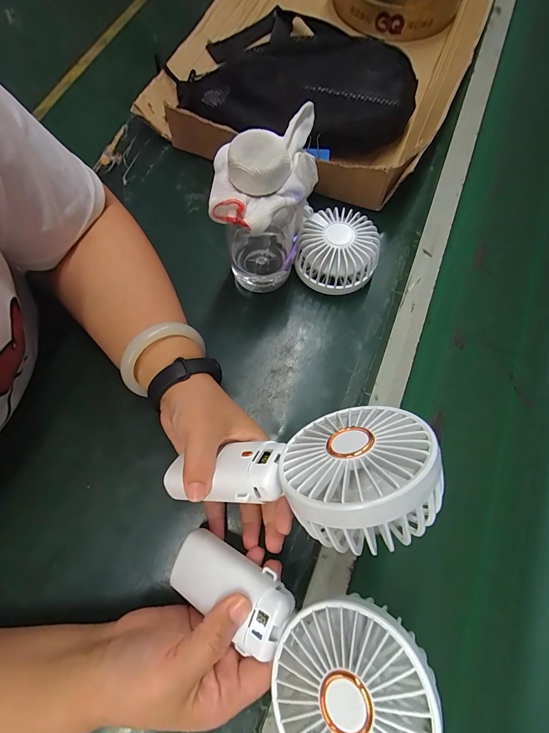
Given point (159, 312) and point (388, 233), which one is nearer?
point (159, 312)

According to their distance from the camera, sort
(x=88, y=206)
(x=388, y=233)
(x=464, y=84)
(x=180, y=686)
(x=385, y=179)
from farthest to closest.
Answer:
1. (x=464, y=84)
2. (x=388, y=233)
3. (x=385, y=179)
4. (x=88, y=206)
5. (x=180, y=686)

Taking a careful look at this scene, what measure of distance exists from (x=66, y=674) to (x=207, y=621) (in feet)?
0.302

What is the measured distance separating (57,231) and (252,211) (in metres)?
0.157

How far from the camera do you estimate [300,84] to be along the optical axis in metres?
0.381

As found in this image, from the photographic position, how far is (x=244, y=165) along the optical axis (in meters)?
0.233

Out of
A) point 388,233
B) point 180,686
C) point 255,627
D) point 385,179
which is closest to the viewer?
point 180,686

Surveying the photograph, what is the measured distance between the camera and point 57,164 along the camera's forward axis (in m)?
0.255

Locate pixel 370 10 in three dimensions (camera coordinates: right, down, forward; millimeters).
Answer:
(128, -473, 449)

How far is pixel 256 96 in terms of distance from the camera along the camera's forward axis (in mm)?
387

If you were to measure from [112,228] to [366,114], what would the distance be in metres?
0.316

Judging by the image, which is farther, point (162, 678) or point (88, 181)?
point (88, 181)

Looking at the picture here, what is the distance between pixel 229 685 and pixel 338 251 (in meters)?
0.346

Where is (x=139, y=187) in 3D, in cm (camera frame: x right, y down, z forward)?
(-16.5, -21.9, 41.3)

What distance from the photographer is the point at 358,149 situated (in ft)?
1.274

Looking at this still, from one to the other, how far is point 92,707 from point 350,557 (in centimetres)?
20.3

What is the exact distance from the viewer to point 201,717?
200mm

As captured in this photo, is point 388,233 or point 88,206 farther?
point 388,233

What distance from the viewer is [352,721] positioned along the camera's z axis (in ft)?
0.564

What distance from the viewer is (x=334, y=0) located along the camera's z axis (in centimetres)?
50.2

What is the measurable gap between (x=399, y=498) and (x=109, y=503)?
0.839 feet

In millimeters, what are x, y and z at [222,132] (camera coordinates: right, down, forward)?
(-56, -254, 367)

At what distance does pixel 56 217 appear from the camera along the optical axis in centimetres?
25.8
